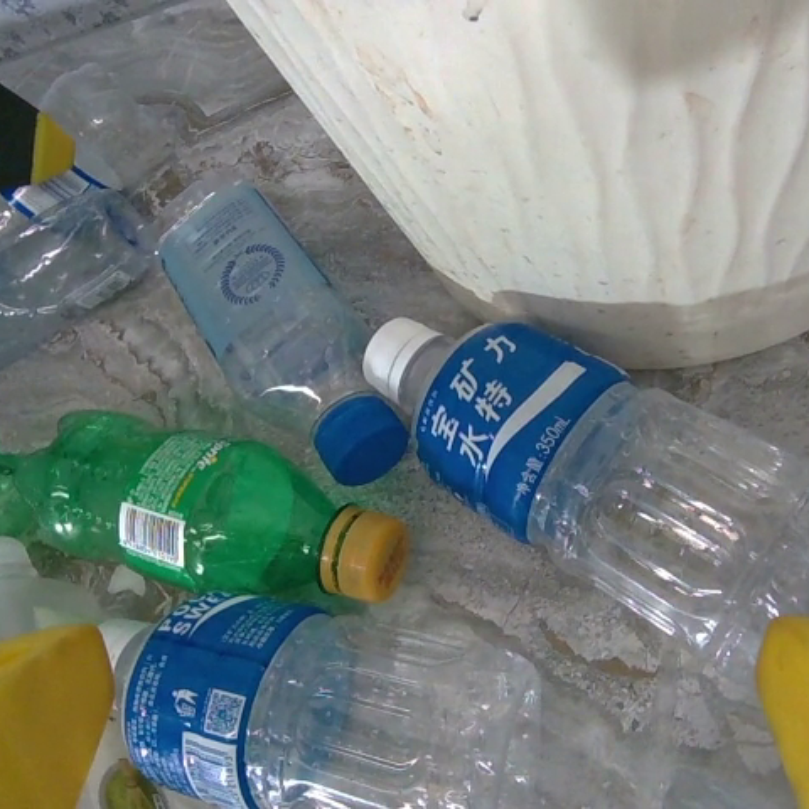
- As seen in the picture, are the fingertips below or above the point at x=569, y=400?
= below
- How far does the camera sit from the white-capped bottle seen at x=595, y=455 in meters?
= 0.179
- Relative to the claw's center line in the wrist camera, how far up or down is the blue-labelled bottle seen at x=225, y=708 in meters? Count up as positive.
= -0.086
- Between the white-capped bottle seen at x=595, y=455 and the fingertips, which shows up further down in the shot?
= the fingertips
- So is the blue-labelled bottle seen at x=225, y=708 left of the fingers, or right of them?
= left
